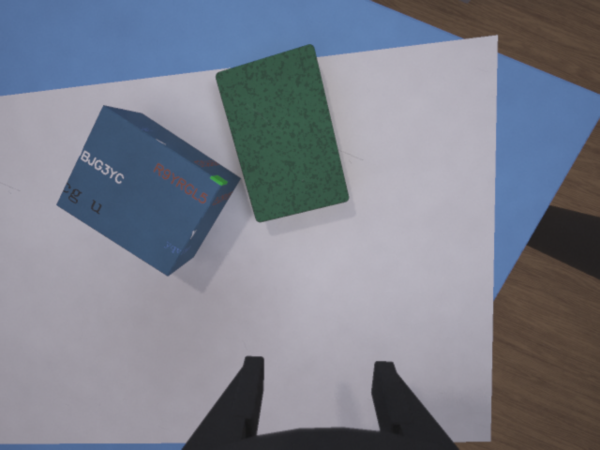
<question>Does the hand have to go higher or lower in its camera image to point at the sponge located at [283, 134]?</question>
<answer>Up.</answer>
<question>Is the target, the sponge located at [283, 134], left or right of where the fingers are?</question>
<answer>Left.</answer>
<question>Estimate the sideways and vertical offset of the box located at [146, 188] from the gripper's line of sight. Roughly is fine.</question>
<answer>Left by 10 centimeters and up by 4 centimeters.</answer>
<question>Tool tip moves 8 centimeters along its heading. Still short of point [317, 236] afterwards? True or false?</question>
<answer>True.</answer>
<question>In the wrist cam view, is point [525, 96] up or down from where the gripper points, and by how much? Roughly is fine.</question>
<answer>Up by 10 centimeters.</answer>
<question>Find the depth of the box located at [146, 188]. Roughly is fine.</question>
<answer>21 centimeters.</answer>
<question>Point [268, 269] is how far from the camera? Roughly is fine.</question>
<answer>26 centimeters.</answer>
